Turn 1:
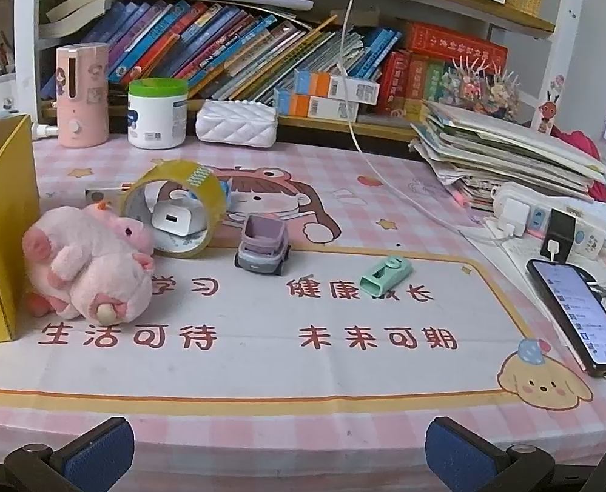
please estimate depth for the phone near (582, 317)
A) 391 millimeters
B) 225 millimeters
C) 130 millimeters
A
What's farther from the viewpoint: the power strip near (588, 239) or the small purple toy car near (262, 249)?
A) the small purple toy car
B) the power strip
B
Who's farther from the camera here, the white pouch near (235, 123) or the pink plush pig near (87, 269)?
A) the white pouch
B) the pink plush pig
A
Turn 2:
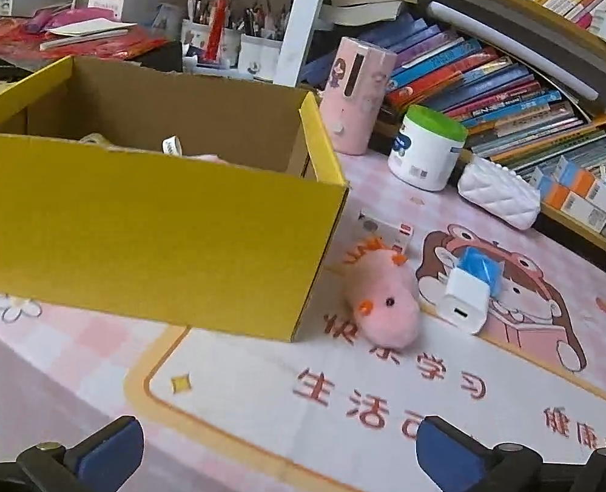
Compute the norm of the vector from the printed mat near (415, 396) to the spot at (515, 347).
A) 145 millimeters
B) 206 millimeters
A
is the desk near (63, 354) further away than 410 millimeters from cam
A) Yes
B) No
B
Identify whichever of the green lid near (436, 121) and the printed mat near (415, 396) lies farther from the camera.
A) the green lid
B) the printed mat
A
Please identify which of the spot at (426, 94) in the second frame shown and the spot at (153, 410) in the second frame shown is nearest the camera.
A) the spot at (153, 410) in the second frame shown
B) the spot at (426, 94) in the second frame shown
A
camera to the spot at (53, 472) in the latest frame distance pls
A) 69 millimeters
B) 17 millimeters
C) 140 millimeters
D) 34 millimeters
A
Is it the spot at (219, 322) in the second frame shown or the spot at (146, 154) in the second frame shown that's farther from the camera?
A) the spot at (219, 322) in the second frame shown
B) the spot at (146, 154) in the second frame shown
A
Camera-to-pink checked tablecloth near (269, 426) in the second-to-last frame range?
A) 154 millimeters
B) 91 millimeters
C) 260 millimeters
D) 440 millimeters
C
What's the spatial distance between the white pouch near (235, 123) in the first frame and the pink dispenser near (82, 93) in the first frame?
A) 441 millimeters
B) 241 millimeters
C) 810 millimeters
B
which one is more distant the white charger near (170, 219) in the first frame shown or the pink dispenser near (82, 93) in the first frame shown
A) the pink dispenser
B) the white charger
A
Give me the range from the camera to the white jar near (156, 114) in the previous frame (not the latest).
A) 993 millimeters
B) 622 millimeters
B
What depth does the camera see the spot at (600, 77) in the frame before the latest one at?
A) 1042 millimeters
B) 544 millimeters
A
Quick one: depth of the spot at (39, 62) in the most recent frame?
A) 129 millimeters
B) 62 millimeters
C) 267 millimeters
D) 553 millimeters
D
